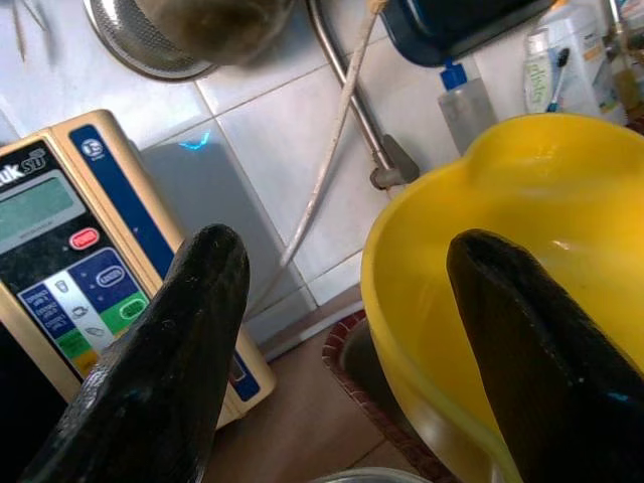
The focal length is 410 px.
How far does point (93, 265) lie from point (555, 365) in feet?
1.030

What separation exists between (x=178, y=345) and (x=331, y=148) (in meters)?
0.464

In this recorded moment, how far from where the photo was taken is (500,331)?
79 millimetres

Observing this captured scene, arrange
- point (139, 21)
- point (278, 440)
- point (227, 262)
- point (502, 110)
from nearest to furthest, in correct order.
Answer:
point (227, 262), point (278, 440), point (139, 21), point (502, 110)

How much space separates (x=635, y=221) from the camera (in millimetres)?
141

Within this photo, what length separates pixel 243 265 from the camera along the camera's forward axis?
10.0 centimetres

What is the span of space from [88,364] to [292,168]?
0.318 m

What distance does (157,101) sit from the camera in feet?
1.539

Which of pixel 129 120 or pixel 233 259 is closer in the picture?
pixel 233 259

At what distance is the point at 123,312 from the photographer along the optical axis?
305 mm

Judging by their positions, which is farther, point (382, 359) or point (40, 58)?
point (40, 58)

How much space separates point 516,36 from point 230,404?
0.669 meters

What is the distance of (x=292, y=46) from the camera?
51.7 cm

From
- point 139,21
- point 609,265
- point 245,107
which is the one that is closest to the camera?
point 609,265

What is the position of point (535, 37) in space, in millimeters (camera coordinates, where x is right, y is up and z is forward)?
(306, 292, 580)

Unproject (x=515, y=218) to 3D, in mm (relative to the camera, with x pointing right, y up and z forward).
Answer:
(75, 8, 157)

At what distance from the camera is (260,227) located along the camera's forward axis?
1.667 ft

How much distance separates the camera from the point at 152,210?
0.313 metres

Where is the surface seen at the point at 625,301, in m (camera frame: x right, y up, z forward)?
(0.107, -0.022, 0.142)

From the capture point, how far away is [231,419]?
0.340 m

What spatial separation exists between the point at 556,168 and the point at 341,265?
0.404 metres

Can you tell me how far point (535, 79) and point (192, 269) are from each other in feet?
2.127

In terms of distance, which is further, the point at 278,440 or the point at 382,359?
the point at 278,440
